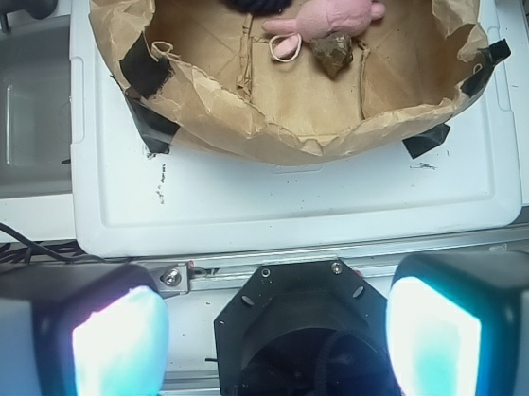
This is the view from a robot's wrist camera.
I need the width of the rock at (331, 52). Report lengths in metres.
About 0.030 m.
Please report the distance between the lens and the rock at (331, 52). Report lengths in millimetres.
The rock at (331, 52) sits about 257 mm away.
